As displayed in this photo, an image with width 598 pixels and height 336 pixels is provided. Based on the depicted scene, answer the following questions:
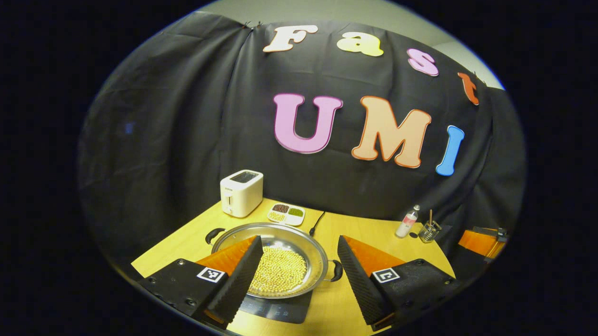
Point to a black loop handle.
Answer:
(213,234)

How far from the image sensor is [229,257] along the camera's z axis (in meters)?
0.09

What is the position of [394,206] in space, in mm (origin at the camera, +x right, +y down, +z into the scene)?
(470, 209, 614)

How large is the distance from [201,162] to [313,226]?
66.3cm

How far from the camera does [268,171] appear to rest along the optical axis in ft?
2.35

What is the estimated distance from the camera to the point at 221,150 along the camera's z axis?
0.75m

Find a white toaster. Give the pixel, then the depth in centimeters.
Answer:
[241, 192], 51.9 centimeters

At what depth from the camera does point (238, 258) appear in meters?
0.09

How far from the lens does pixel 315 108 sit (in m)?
0.58

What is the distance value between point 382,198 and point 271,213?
509 millimetres

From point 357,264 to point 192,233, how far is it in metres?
0.54

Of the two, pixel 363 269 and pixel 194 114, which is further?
pixel 194 114

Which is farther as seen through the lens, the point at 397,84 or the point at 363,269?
the point at 397,84

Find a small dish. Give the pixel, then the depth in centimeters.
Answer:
(286, 214), 61.9 centimeters

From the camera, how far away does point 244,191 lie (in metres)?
0.53

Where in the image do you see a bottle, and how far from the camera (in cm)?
(407, 221), 47.8 cm

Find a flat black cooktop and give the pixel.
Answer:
(281, 309)

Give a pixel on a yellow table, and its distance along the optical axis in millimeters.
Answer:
(367, 226), 604 millimeters

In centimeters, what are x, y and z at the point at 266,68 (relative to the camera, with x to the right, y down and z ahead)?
(-15.8, -54.9, 57.6)

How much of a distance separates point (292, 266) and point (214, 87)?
930 millimetres

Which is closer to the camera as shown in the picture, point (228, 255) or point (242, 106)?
point (228, 255)

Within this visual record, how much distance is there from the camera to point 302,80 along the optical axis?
557 mm

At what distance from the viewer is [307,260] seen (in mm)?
324
